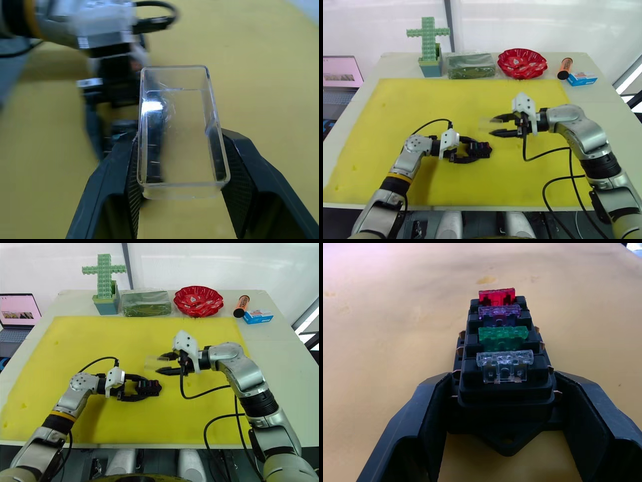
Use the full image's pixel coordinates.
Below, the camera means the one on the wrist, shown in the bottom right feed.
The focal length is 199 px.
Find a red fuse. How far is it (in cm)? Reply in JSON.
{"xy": [497, 295], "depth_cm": 12.4}
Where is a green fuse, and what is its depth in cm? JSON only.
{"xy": [502, 338], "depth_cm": 9.3}
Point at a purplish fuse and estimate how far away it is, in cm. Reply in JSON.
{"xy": [500, 310], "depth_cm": 11.1}
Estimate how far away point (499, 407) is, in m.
0.078
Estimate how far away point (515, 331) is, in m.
0.096
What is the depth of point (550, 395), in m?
0.080
